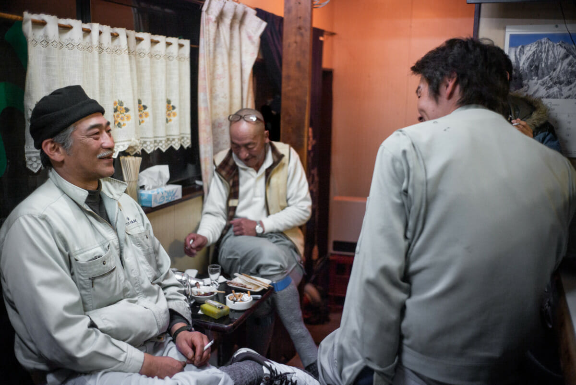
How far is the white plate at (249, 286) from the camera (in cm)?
232.6
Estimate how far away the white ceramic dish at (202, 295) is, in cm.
220.5
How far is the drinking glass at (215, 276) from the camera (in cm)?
241.6
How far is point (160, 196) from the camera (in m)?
2.416
